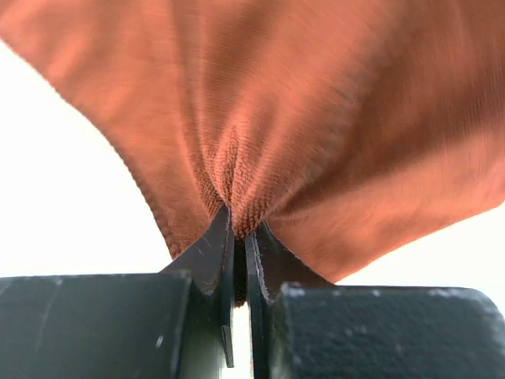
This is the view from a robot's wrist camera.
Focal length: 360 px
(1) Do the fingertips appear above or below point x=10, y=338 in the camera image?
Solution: above
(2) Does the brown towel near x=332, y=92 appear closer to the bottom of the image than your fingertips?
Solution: no
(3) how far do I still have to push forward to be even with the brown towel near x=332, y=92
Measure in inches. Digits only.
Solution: 1.5
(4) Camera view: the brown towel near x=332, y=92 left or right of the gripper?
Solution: right
